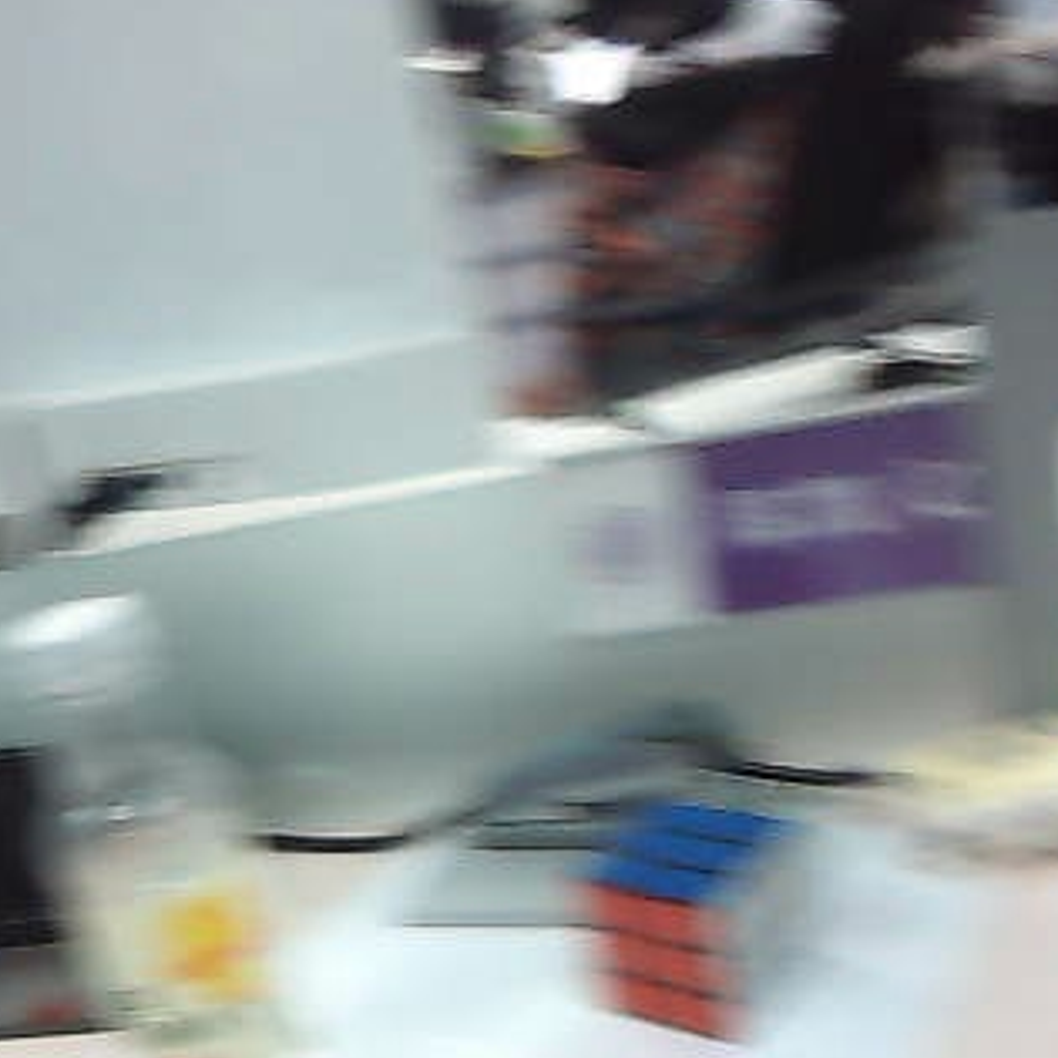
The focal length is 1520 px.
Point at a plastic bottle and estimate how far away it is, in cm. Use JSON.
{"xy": [146, 827], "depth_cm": 51.7}
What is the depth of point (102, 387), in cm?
90.0
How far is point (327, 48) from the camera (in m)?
0.767
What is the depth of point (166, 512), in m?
0.889
